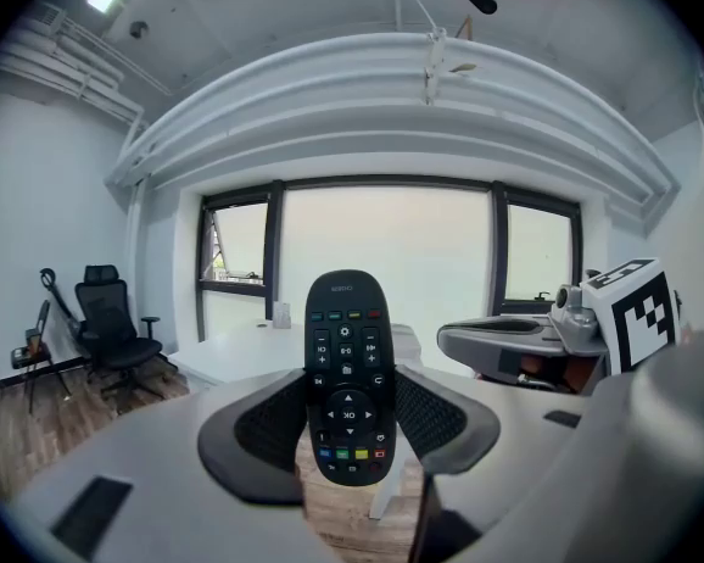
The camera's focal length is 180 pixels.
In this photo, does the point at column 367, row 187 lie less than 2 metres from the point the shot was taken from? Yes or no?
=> Yes
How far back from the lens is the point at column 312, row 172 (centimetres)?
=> Approx. 119.7 centimetres
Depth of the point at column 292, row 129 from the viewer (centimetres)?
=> Approx. 98.2 centimetres
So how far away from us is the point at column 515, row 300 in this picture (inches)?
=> Approx. 43.6 inches
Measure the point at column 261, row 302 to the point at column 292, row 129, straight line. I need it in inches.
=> Approx. 52.7 inches
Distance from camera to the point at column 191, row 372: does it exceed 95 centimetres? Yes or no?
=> No
